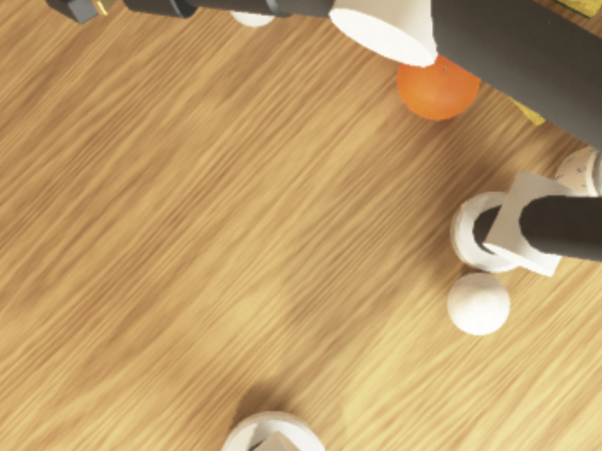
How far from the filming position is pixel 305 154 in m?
0.921

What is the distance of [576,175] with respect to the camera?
0.840 meters

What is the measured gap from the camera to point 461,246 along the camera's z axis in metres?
0.884

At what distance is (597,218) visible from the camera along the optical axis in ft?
1.962

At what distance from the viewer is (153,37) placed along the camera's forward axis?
0.927m

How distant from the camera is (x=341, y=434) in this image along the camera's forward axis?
908 mm
